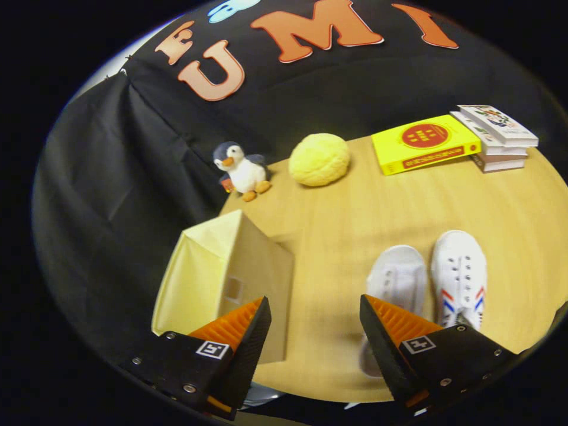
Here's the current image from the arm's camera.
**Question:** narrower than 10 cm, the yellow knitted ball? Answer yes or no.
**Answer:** no

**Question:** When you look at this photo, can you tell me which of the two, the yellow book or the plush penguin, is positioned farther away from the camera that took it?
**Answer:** The more distant is the plush penguin.

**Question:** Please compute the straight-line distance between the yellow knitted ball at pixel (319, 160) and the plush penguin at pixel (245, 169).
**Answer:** Straight line: 25.2 cm.

